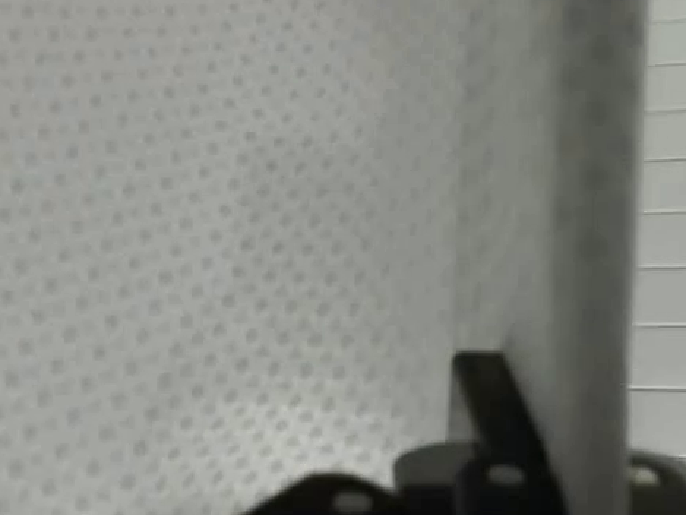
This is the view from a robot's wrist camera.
please estimate depth for the point at (41, 149)
roughly 258 mm

what's the real distance the point at (600, 502) to the point at (35, 353)
roughly 153 mm

The point at (679, 59) — depth?
roughly 1359 mm

Please report the distance between the lens and the point at (82, 353).
roughly 241 mm

Measure the straight-line distance from the point at (679, 59) to the point at (82, 353).
roughly 1245 mm

Between the point at (600, 502) and the point at (6, 324), which is at greater depth?
the point at (6, 324)

